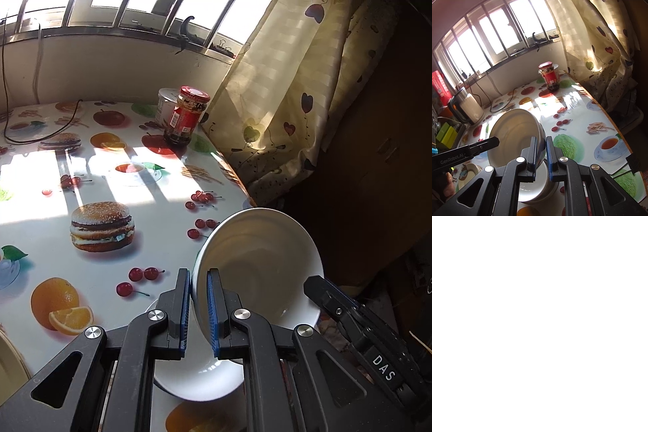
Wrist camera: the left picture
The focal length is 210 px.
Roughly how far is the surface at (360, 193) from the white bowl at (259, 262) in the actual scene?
Roughly 888 millimetres
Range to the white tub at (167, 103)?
Roughly 415 millimetres
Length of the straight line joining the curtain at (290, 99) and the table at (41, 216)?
Roughly 716 millimetres
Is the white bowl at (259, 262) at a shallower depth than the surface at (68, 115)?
Yes
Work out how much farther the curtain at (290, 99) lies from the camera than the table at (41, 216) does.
Roughly 354 millimetres
